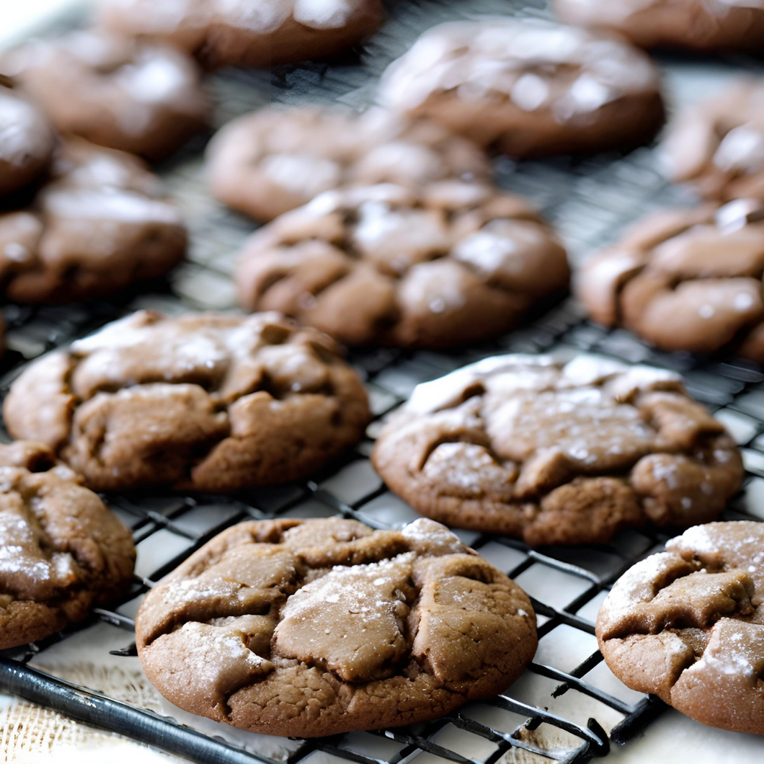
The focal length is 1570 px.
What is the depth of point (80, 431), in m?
0.348
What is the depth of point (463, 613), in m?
0.290
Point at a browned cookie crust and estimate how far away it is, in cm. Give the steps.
Location: (331, 628)
Endpoints: (136, 632), (533, 623)
Size in pixels = sqrt((533 - 136)^2 + (632 - 623)^2) = 397 px
True size ≈ 7.3 cm
Distance = focal length * true size / size in pixels = 1570 * 7.3 / 397 = 28.9 cm
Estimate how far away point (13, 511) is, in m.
0.315
